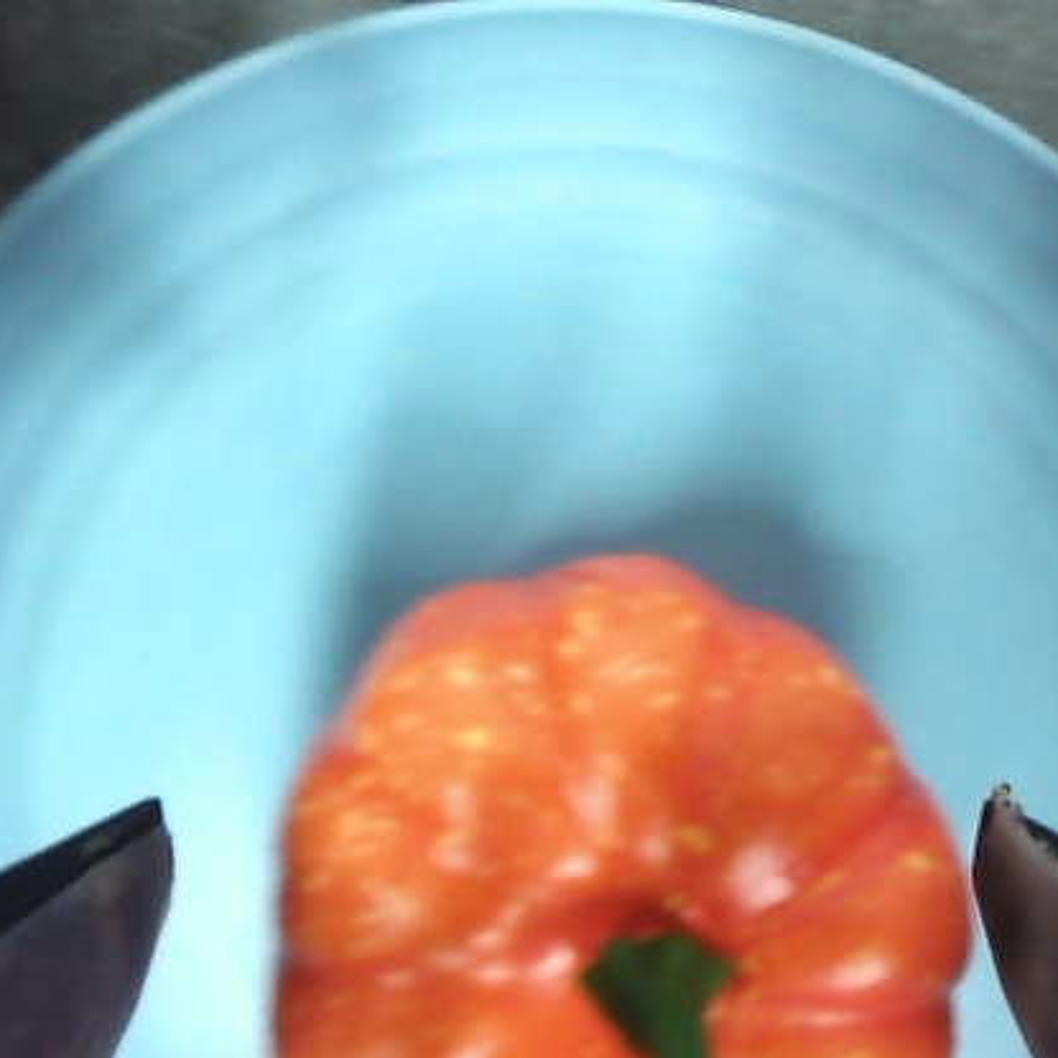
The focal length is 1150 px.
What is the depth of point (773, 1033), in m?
0.111
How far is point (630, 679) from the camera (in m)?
0.110
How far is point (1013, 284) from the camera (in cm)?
15.2
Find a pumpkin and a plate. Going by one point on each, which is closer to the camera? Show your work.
Pumpkin: pixel (623, 845), depth ≈ 10.7 cm
Plate: pixel (511, 335), depth ≈ 16.5 cm
Comparison: 10.7 < 16.5
Answer: pumpkin
